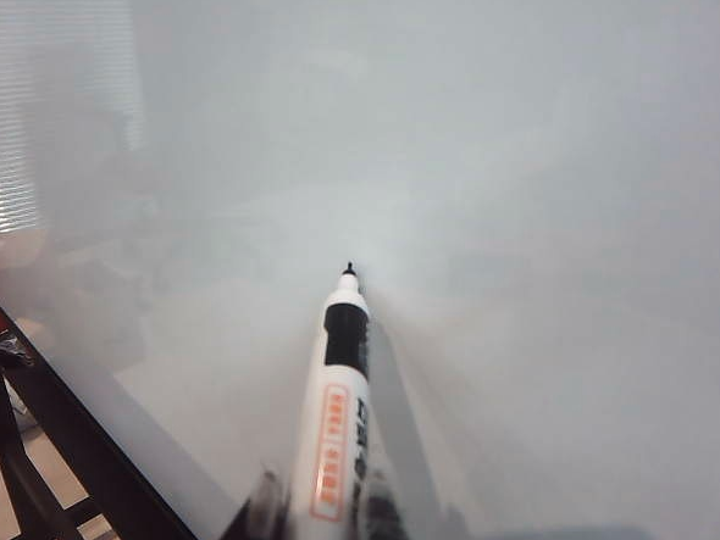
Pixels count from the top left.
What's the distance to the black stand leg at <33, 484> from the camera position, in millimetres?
About 1136 millimetres.

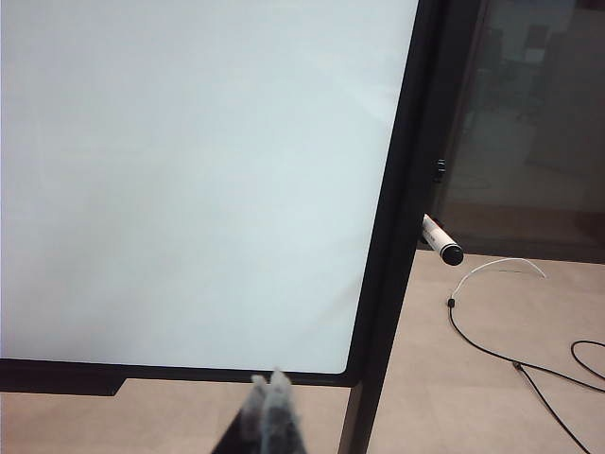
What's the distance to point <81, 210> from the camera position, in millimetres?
About 350 millimetres.

